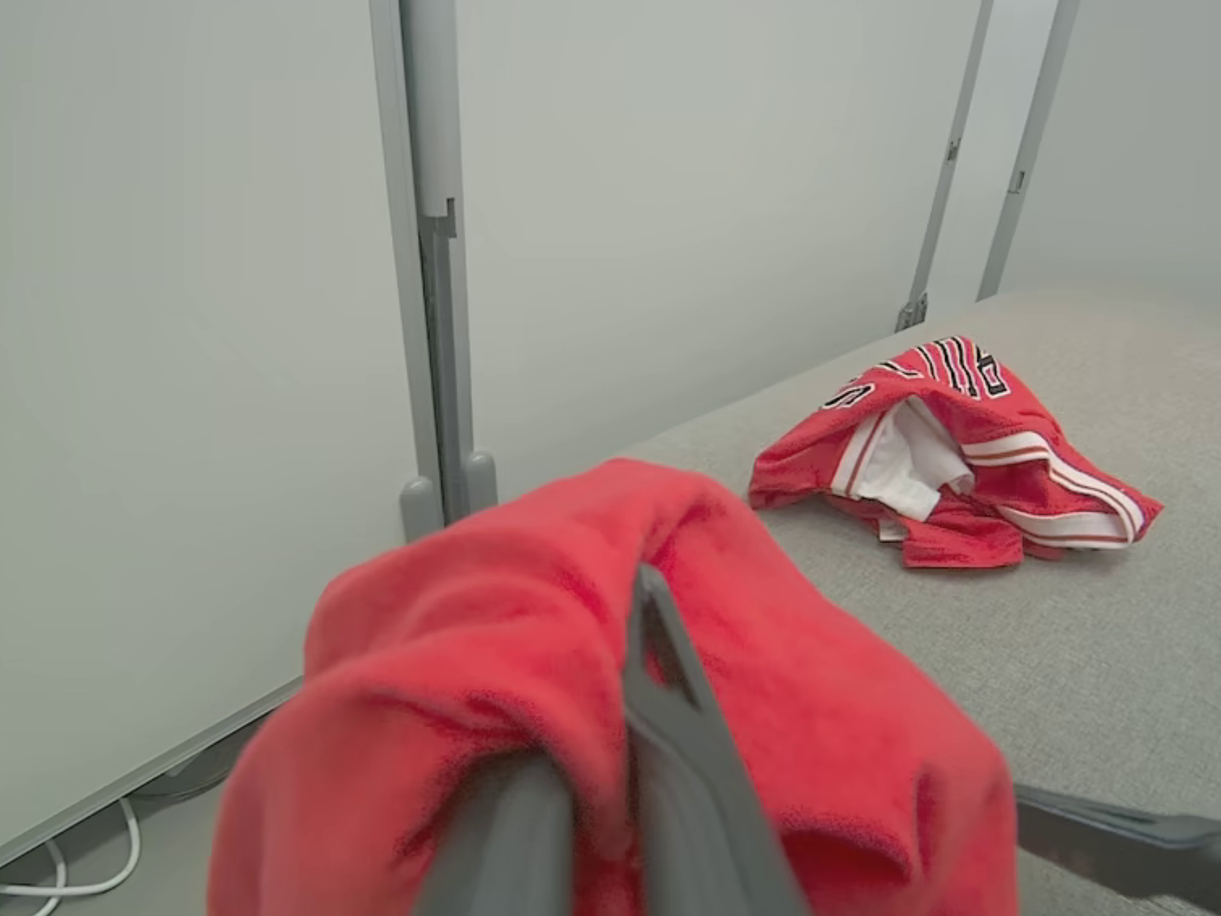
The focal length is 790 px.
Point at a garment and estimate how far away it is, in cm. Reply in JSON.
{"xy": [929, 448], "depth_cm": 47.6}
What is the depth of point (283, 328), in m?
0.619
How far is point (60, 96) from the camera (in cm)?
45.4
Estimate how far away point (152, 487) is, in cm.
58.9
